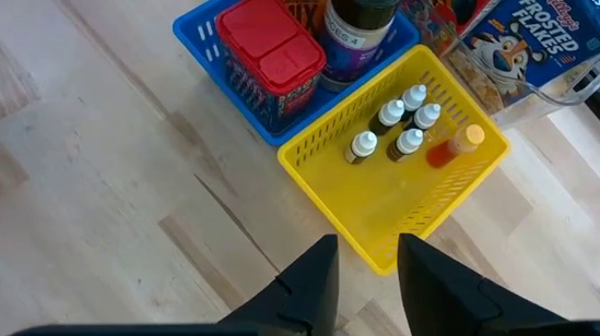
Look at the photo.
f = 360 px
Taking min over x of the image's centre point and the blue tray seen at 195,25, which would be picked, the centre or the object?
The object.
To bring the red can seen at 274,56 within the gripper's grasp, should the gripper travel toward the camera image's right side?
No.
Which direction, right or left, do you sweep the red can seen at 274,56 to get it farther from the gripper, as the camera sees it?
Left.
